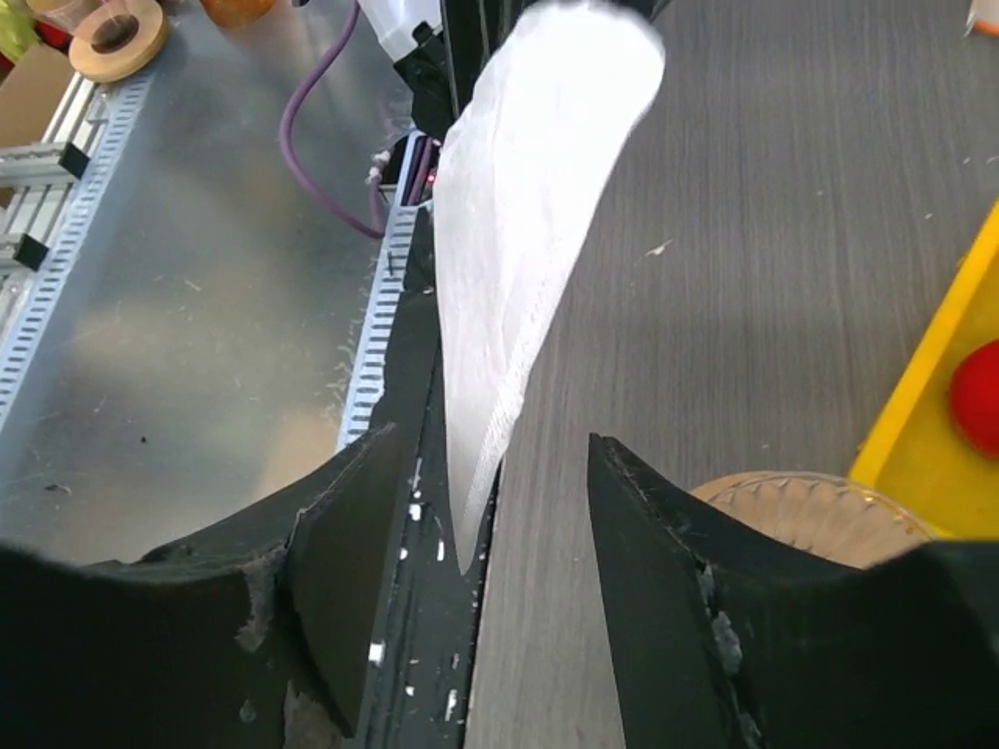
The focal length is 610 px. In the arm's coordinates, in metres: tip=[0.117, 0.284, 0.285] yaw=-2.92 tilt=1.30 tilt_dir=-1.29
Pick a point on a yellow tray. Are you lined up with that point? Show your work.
Yellow tray: at (913, 459)
Where the gripper would land, going straight down: (582, 571)
Error right in the picture ~ 0.206 m
Error up in the picture ~ 0.061 m
Picture right, in the arm's axes = (cos(yaw), sin(yaw)) = (cos(-2.92), sin(-2.92)) = (-0.976, -0.220)
Picture up, in the arm's axes = (-sin(yaw), cos(yaw)) = (0.220, -0.976)
Move = error right * picture right + error up * picture up = 0.206 * (-0.976, -0.220) + 0.061 * (0.220, -0.976) = (-0.188, -0.105) m
Target = tip + move = (0.117, 0.284) + (-0.188, -0.105) = (-0.071, 0.179) m
Distance to move = sqrt((-0.188)**2 + (-0.105)**2) = 0.215 m
Lined up (within 0.02 m)? 0.215 >= 0.02, so no
